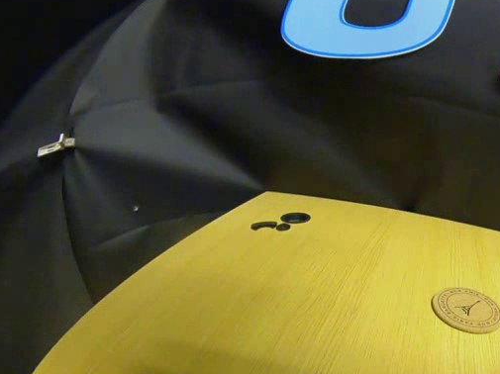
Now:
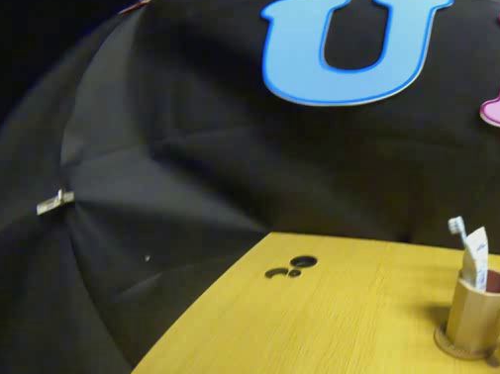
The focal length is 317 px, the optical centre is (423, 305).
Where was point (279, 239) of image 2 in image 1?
[274, 198]
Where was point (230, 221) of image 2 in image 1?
[226, 176]
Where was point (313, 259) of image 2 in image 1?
[306, 216]
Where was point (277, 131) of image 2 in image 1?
[286, 84]
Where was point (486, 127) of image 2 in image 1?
out of view
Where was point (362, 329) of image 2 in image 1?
[345, 290]
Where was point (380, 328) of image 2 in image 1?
[366, 291]
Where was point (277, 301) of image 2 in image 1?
[257, 255]
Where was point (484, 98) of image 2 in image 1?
out of view
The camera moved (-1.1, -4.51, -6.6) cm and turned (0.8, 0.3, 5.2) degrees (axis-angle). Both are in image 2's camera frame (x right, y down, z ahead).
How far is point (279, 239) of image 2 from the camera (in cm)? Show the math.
Match in image 1: (274, 198)
Lens distortion: too large to triangulate
Depth by eye ≈ 63.8 cm
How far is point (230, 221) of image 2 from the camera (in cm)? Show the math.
Match in image 1: (226, 176)
Lens distortion: too large to triangulate
Depth by eye ≈ 57.9 cm
